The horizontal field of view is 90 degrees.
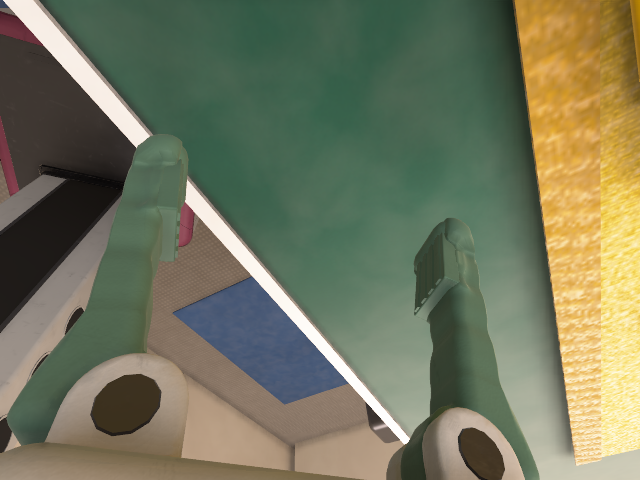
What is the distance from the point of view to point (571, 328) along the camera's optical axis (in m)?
0.25

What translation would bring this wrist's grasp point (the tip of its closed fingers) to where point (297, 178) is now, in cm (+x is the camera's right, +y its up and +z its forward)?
(-1.0, 2.1, 4.2)

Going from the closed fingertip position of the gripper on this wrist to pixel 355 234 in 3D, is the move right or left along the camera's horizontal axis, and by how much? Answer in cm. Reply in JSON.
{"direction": "right", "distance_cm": 2.5}

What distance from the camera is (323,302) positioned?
236 mm

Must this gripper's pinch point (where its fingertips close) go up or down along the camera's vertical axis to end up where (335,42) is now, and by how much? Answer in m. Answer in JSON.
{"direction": "up", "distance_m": 0.073}

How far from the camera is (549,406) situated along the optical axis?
1.137 feet

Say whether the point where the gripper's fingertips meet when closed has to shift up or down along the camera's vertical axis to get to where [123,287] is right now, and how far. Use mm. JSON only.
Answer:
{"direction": "down", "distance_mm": 23}

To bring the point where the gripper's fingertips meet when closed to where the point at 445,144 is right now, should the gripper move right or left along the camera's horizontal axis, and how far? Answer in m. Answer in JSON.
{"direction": "right", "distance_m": 0.069}

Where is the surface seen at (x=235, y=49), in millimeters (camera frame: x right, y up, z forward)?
(-37, 83, 140)

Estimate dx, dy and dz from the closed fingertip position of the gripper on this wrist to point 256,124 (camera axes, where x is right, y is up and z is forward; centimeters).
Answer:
(-2.9, 4.4, 2.4)

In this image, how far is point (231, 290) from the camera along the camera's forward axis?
1.22 meters

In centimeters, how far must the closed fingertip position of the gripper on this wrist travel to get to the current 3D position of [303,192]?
5.0

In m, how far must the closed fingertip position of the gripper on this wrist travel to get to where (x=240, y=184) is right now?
0.06

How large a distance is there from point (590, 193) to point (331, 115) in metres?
0.15

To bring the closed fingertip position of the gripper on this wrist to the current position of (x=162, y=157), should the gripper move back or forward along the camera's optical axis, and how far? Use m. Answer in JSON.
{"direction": "back", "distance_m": 0.029}

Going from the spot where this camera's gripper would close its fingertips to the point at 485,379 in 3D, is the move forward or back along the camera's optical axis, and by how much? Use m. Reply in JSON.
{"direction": "back", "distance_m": 0.055}

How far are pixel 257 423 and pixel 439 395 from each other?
2079mm

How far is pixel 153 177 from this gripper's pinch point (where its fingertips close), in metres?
0.06

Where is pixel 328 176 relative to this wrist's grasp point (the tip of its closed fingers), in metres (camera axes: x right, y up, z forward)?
(0.007, 0.022, 0.043)

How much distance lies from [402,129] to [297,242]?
0.294ft
